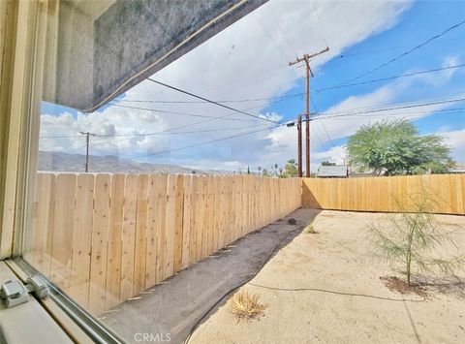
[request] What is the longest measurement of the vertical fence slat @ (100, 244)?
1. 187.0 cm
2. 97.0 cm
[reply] 1
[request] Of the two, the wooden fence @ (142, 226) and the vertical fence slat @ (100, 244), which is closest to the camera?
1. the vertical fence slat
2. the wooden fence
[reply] 1
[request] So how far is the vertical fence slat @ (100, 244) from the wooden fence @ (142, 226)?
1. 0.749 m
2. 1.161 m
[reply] 1
